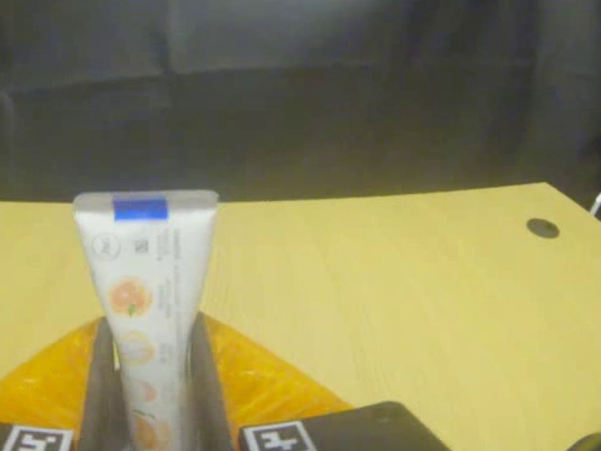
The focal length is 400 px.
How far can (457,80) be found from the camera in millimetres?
535

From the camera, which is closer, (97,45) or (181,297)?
(181,297)

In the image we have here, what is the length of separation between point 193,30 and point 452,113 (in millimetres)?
416

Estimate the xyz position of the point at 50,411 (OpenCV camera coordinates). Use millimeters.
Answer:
(-57, 59, 76)

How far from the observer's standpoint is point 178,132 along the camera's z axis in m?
0.54

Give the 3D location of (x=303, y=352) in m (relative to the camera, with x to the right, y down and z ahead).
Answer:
(0.009, 0.108, 0.285)

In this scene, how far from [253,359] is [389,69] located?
20.28 inches

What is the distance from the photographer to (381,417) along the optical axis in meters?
0.09

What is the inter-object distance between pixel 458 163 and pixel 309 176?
0.26 meters

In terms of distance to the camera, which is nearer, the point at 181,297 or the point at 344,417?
the point at 344,417

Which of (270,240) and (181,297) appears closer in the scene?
(181,297)

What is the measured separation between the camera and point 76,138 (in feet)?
1.71

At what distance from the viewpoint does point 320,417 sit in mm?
86

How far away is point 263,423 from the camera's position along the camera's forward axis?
0.289 ft

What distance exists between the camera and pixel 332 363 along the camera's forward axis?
27.6 cm

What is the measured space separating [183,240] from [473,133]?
0.59 metres

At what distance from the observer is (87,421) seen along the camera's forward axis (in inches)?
3.02

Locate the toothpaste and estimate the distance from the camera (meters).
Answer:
[146, 306], 0.119 meters
